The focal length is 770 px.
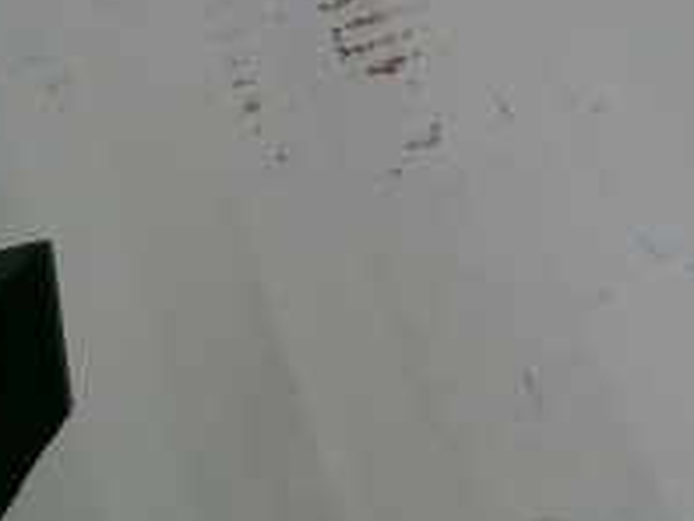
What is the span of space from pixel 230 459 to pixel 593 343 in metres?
0.127

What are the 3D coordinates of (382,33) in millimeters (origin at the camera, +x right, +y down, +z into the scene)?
(14, -87, 290)

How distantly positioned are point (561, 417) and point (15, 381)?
203 mm

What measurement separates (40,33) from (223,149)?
0.079 metres

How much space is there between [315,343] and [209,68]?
0.351 ft

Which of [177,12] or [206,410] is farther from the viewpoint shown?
[177,12]

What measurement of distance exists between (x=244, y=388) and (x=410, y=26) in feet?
0.497

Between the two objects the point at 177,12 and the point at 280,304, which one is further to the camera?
the point at 177,12

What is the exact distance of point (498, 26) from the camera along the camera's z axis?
0.980 ft

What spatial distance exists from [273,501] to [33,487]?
69 mm

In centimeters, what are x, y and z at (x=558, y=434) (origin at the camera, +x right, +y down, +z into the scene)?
(6.9, 5.7, 25.1)

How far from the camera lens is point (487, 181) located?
27.6 centimetres

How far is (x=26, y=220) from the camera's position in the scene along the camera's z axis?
0.247 metres

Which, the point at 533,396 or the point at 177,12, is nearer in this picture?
the point at 533,396

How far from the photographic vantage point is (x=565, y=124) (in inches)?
11.37

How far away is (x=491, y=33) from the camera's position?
0.975 feet

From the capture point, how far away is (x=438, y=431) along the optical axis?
24.6 centimetres

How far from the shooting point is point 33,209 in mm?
249

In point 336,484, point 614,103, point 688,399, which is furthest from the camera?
point 614,103

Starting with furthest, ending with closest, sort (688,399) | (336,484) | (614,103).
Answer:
(614,103)
(688,399)
(336,484)

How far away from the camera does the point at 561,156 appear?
284mm

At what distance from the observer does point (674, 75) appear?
0.304 metres

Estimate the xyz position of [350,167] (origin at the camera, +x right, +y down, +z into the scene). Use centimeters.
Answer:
(0.1, -3.3, 27.0)
